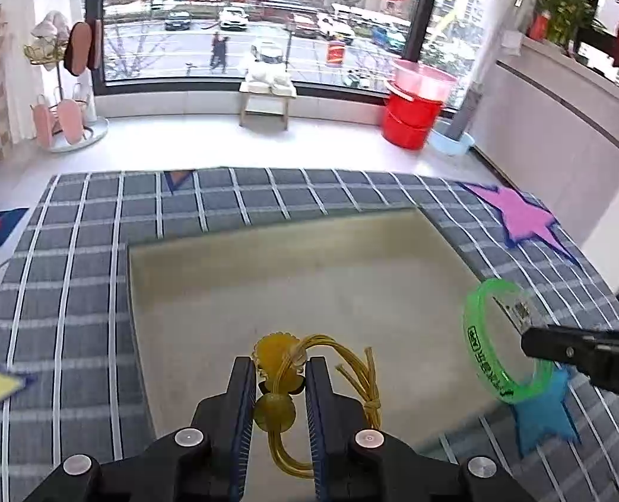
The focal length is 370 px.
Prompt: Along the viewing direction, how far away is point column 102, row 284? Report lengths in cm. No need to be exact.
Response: I'd say 27 centimetres.

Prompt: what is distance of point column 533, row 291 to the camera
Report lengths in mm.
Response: 367 millimetres.

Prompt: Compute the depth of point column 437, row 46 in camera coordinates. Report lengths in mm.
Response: Estimated at 1866 millimetres.

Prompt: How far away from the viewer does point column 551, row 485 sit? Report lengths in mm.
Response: I'd estimate 200 millimetres.

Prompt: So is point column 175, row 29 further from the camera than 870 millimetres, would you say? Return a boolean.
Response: true

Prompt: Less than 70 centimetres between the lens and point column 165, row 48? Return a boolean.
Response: false

